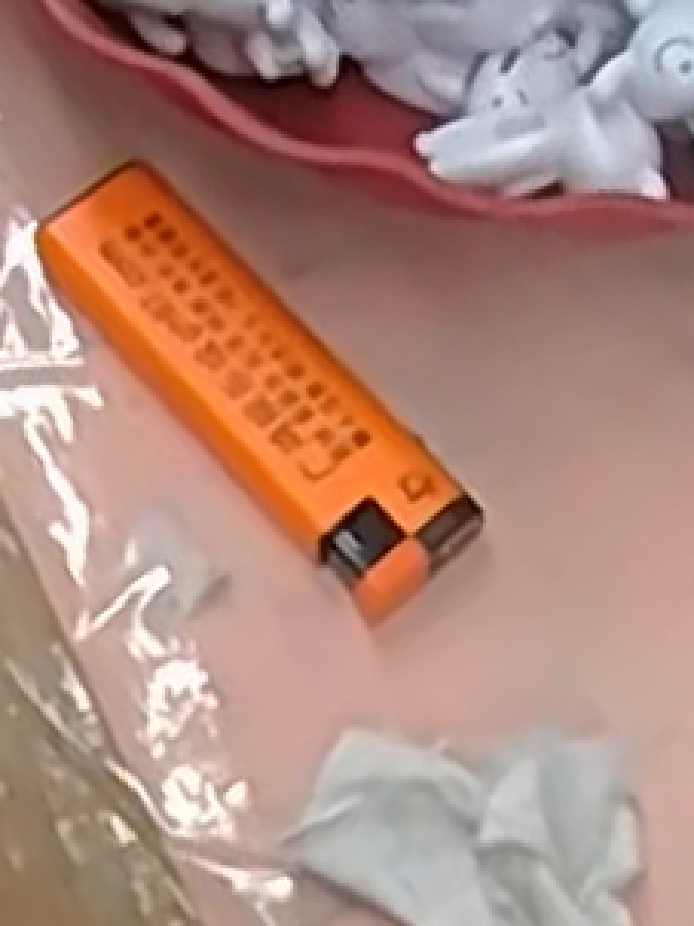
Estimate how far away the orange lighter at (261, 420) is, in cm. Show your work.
Edges: (75, 196), (435, 573)
Actual span ≈ 7.9 cm
Span in pixels = √((435 − 75)² + (573 − 196)²) = 521 px
Focal length ≈ 2060 px
Distance from the camera = focal length × actual span ÷ span in pixels = 2060 × 7.9 ÷ 521 = 31.2 cm
